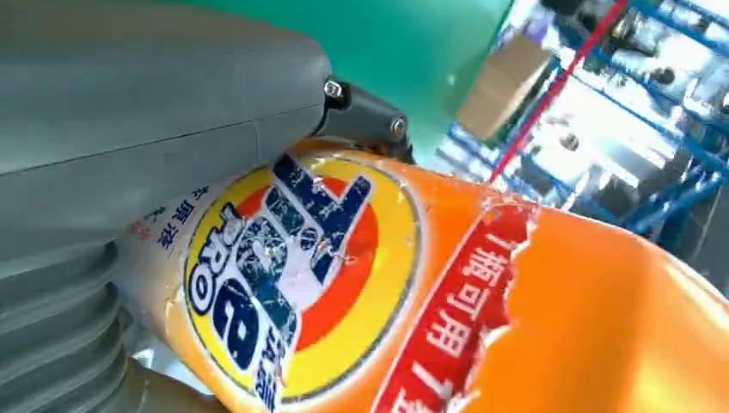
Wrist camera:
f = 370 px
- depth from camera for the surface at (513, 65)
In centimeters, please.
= 86.5
